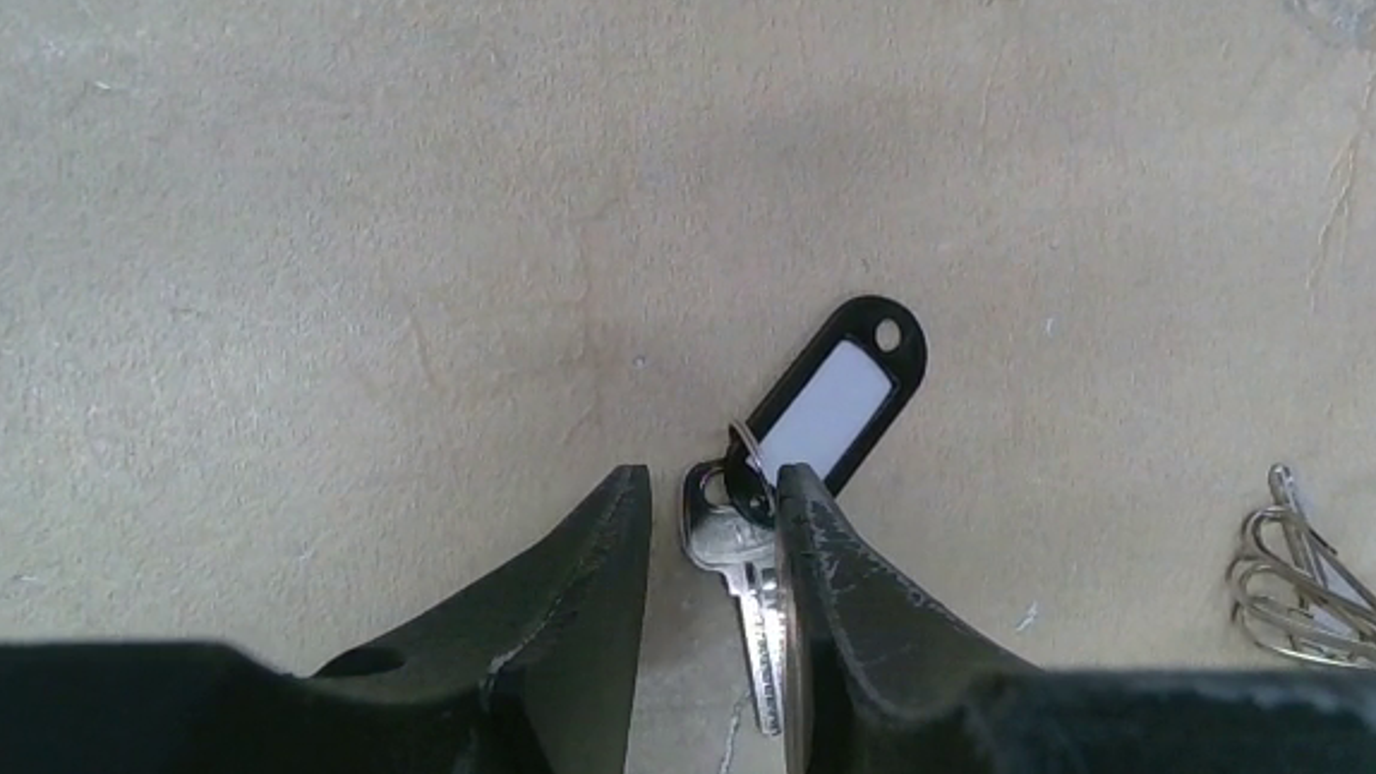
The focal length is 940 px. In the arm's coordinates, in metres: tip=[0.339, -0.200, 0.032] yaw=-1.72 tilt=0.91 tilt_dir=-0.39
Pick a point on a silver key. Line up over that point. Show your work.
Silver key: pixel (722, 542)
Where the gripper would land: (689, 474)
Offset right in the picture ≈ 0.007 m
Offset up in the picture ≈ -0.013 m
Picture right, in the arm's axes = (cos(yaw), sin(yaw)) = (cos(-1.72), sin(-1.72)) = (-0.149, -0.989)
Picture up, in the arm's axes = (-sin(yaw), cos(yaw)) = (0.989, -0.149)
Move = offset right × picture right + offset up × picture up = 0.007 × (-0.149, -0.989) + (-0.013) × (0.989, -0.149) = (-0.014, -0.005) m
New position = tip + move = (0.339, -0.200) + (-0.014, -0.005) = (0.325, -0.205) m
Distance to move = √((-0.014)² + (-0.005)²) = 0.015 m
Lined up before moving (within 0.02 m)? 0.015 < 0.02, so yes
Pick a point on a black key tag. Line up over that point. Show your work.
Black key tag: pixel (835, 403)
Where the gripper would land: (689, 474)
Offset right in the picture ≈ 0.026 m
Offset up in the picture ≈ 0.012 m
Picture right, in the arm's axes = (cos(yaw), sin(yaw)) = (cos(-1.72), sin(-1.72)) = (-0.149, -0.989)
Picture up, in the arm's axes = (-sin(yaw), cos(yaw)) = (0.989, -0.149)
Move = offset right × picture right + offset up × picture up = 0.026 × (-0.149, -0.989) + 0.012 × (0.989, -0.149) = (0.008, -0.028) m
New position = tip + move = (0.339, -0.200) + (0.008, -0.028) = (0.347, -0.228) m
Distance to move = √(0.008² + (-0.028)²) = 0.029 m
Lined up before moving (within 0.02 m)? 0.029 ≥ 0.02, so no
